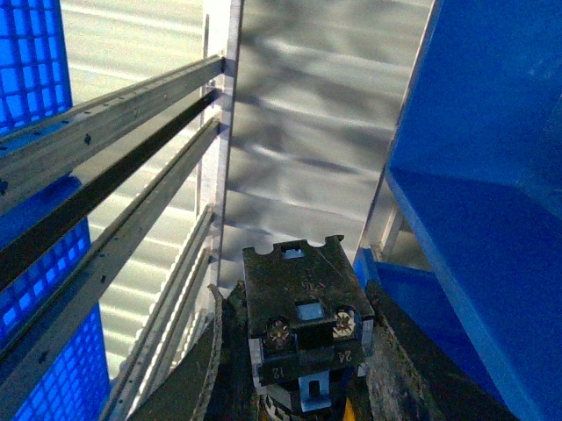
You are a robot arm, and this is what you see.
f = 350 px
Is the spot at (226, 16) less than 200 centimeters away from where the picture was taken?
Answer:
Yes
Is the spot at (251, 74) in front of the spot at (204, 308), as seen from the camera?
Answer:
Yes
Which of the spot at (325, 365) and the spot at (103, 262) is the camera farther from?
Answer:
Looks like the spot at (103, 262).
For this image, determine the depth of the spot at (274, 59).
Answer:
The spot at (274, 59) sits about 83.8 centimeters away.
How far back from the lens is the spot at (419, 234)?
Answer:
The camera is 31.6 centimeters from the spot at (419, 234).
How far is it from the spot at (226, 16) over to the spot at (325, 365)?
Answer:
My estimate is 86.8 centimeters.
